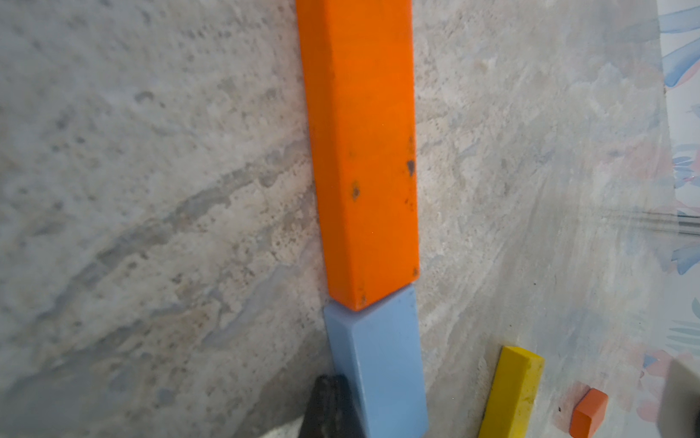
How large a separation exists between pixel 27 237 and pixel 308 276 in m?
0.062

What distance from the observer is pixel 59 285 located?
0.052 metres

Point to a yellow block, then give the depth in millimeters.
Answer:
(508, 412), 169 millimeters

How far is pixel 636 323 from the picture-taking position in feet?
1.505

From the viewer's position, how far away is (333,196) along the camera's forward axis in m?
0.078

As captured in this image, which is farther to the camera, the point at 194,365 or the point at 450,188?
the point at 450,188

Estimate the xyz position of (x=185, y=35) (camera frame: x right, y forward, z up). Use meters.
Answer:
(-0.035, 0.060, 0.037)

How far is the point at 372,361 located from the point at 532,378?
143 millimetres

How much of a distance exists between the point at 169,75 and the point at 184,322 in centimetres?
5.3

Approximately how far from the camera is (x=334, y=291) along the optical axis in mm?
89

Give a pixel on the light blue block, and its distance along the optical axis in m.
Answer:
(380,371), 0.091 m

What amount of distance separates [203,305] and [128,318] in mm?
15

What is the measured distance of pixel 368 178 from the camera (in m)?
0.078

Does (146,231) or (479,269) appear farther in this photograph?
(479,269)

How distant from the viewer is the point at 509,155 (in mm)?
154

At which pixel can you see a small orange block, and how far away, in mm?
[589,413], 304 mm

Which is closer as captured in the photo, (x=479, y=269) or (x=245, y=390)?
(x=245, y=390)

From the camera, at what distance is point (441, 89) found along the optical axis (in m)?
0.114

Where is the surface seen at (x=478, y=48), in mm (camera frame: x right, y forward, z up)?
(54, 125, 67)

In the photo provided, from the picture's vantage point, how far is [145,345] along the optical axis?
62 millimetres
